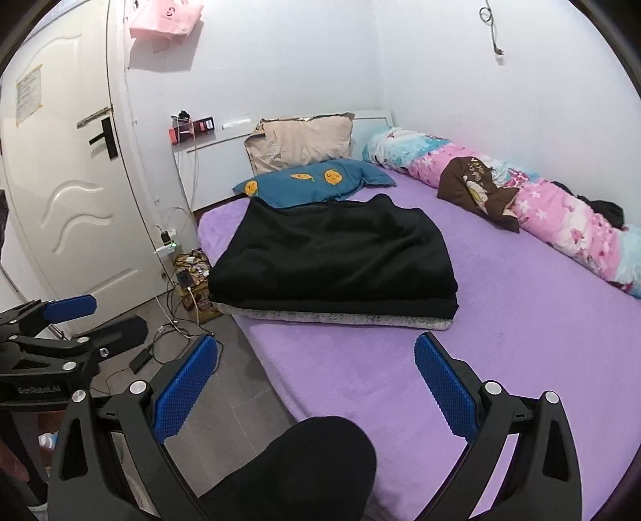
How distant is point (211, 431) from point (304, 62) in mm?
1929

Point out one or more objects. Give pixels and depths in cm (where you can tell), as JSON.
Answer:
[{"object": "brown printed garment", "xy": [477, 192], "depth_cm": 83.9}, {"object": "white door", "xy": [68, 200]}]

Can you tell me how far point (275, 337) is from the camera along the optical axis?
52.0 cm

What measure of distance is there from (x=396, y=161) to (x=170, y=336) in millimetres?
1558

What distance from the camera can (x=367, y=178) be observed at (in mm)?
1117

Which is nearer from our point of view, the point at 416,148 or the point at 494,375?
the point at 494,375

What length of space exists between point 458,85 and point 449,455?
1.693 m

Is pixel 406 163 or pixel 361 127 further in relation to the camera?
pixel 361 127

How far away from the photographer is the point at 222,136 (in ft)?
3.489

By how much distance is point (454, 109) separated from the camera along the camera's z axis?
3.605ft

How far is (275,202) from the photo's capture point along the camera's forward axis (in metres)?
1.018

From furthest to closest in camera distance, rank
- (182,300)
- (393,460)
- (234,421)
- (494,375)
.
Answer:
(182,300), (234,421), (494,375), (393,460)

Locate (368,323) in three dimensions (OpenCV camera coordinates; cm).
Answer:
(10.9, 11.0, 49.5)

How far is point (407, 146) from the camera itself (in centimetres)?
120.9

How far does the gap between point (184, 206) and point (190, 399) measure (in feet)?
4.469

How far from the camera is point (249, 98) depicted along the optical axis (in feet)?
3.550

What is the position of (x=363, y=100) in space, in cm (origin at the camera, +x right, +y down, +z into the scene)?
(34.5, -120.8, 143.9)

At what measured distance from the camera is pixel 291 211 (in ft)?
2.217
